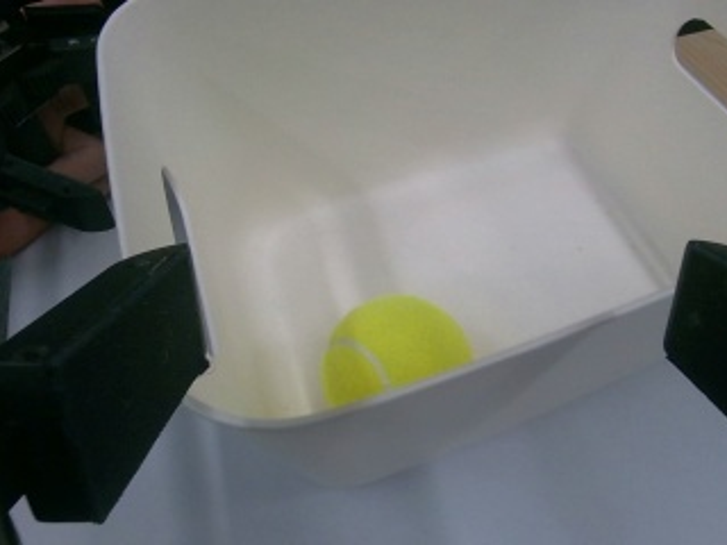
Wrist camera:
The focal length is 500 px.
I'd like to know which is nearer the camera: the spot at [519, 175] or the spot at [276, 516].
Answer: The spot at [276, 516]
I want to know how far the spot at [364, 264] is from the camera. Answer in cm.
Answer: 29.2cm
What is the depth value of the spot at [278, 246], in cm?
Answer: 29.9cm
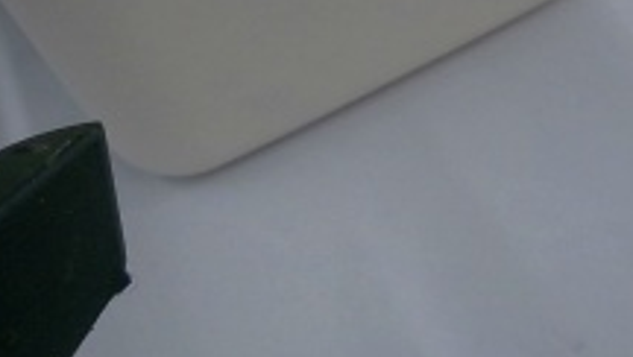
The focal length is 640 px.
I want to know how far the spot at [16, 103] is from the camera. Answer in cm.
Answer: 30.3cm
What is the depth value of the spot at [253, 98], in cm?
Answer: 23.7cm
